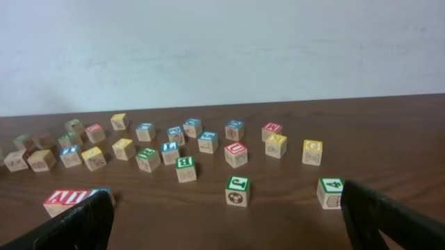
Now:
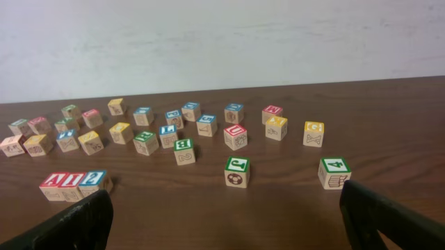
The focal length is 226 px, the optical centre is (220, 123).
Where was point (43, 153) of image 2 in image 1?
[46, 168]
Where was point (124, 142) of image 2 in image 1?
[126, 158]
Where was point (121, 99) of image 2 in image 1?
[123, 114]
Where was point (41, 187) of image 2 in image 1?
[45, 204]
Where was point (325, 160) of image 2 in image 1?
[324, 180]
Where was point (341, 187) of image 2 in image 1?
[339, 207]
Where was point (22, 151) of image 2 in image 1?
[26, 166]
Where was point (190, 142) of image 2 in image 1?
[191, 159]
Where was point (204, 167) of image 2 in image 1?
[205, 185]
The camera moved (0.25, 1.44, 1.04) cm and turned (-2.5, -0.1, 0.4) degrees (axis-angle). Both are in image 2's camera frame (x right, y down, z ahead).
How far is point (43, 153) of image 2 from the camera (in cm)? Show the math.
Same point in image 1: (46, 168)
Lens distortion: small
Without the rotation = (46, 168) rotated by (2.5, 0.1, -0.4) degrees = (48, 159)
Parallax in y = 159 - 153 = 6 px, too small to triangulate
Depth by eye ~ 43.1 cm
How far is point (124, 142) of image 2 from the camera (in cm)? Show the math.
Same point in image 1: (126, 158)
Lens distortion: small
Without the rotation = (126, 158) rotated by (2.5, 0.1, -0.4) degrees = (127, 149)
Parallax in y = 149 - 142 = 7 px, too small to triangulate
Depth by eye ~ 43.7 cm
